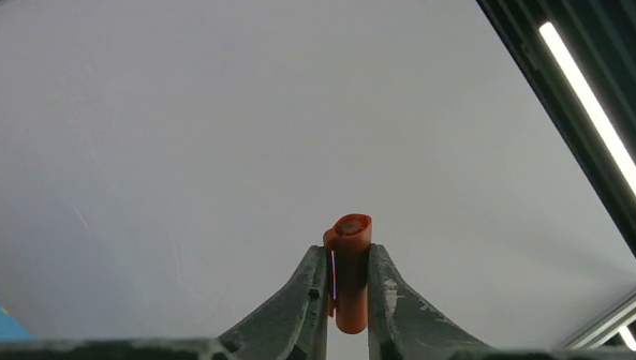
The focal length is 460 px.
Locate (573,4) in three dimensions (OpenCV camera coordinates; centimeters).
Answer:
(109.7, -75.5, 192.9)

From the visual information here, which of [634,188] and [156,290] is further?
[634,188]

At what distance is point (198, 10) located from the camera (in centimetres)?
78.0

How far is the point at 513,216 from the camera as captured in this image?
783 millimetres

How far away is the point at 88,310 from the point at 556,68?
2261 millimetres

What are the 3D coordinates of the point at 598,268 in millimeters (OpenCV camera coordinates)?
(504, 158, 786)

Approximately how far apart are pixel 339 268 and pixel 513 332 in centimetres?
76.0

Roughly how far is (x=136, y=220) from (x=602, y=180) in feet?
7.396

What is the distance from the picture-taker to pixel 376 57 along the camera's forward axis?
2.574 feet

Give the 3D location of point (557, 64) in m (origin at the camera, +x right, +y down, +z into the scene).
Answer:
(1.163, -0.562, 2.183)

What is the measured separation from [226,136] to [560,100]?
2.071 metres

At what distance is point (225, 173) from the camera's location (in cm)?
77.4

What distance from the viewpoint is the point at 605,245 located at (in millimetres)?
787

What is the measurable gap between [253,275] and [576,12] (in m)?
1.897

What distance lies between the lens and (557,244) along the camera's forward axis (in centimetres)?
78.4

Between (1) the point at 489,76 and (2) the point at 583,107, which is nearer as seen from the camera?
(1) the point at 489,76

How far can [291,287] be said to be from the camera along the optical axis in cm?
10.6

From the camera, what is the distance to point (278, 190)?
2.541 feet

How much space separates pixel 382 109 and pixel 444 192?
17.6cm

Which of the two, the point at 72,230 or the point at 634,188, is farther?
the point at 634,188

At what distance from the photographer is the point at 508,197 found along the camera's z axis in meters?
0.784
